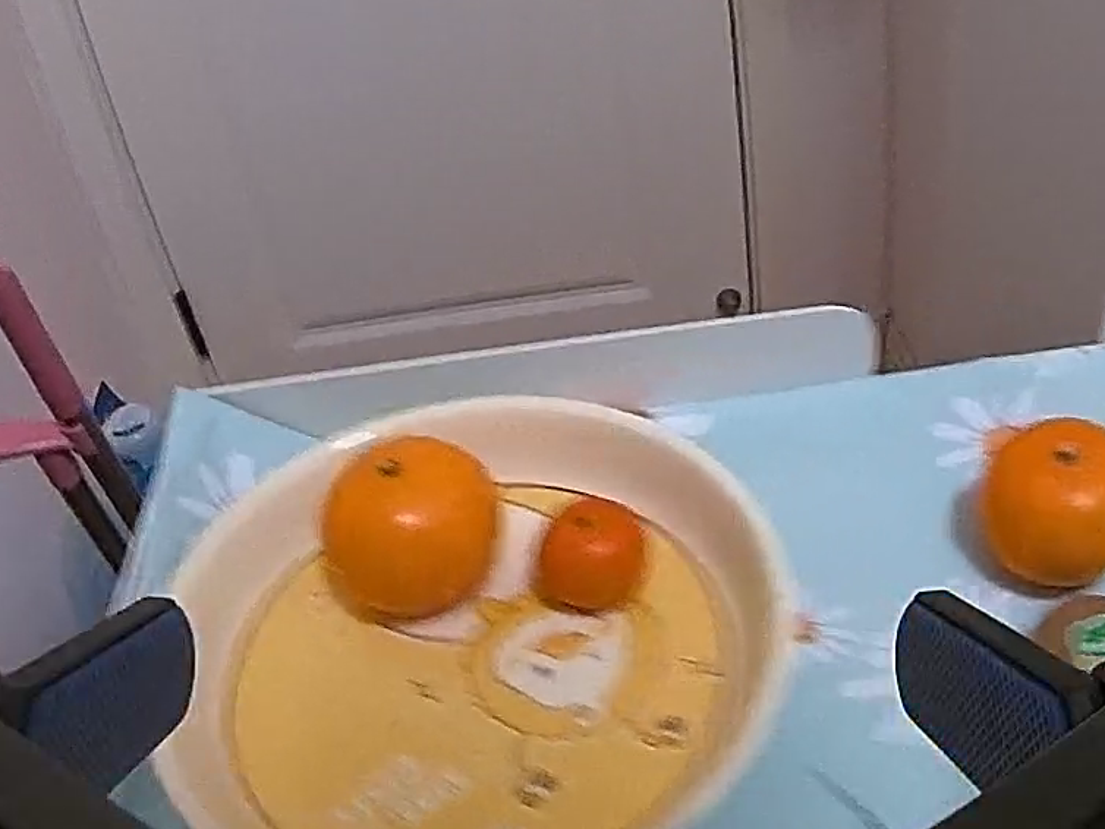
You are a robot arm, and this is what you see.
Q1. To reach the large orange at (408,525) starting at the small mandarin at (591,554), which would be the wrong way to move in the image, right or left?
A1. Right

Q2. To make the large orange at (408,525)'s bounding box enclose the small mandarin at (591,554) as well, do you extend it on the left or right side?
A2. Right

